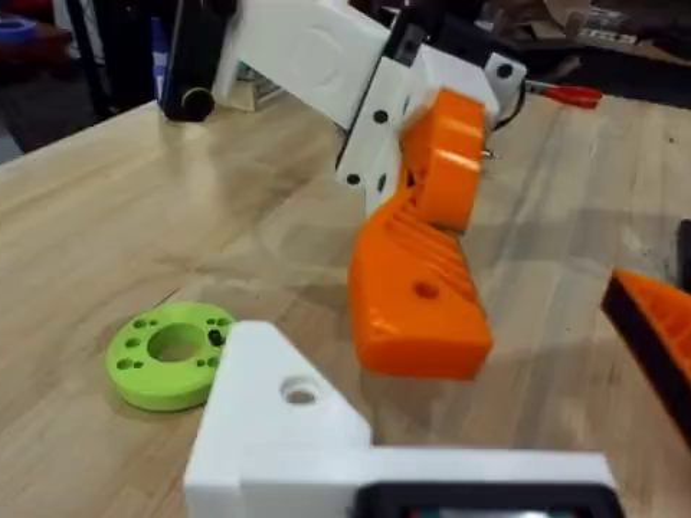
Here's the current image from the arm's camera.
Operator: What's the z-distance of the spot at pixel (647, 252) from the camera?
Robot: 19.9 in
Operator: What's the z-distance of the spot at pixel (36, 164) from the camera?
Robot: 24.0 in
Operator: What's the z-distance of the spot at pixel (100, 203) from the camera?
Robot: 21.5 in
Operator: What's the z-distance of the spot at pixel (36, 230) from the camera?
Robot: 19.9 in
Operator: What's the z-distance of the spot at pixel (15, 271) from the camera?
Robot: 17.9 in
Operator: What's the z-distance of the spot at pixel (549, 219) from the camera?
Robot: 21.6 in
